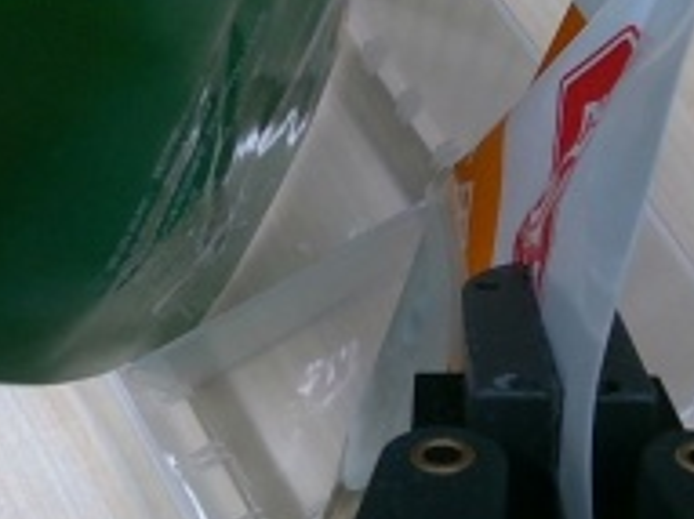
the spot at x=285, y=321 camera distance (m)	0.26
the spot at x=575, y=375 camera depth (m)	0.08
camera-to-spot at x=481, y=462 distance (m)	0.07
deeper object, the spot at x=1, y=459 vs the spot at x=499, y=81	spot at x=1, y=459
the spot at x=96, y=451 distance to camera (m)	0.27
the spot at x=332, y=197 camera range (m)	0.30
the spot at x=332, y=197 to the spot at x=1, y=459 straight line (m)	0.14
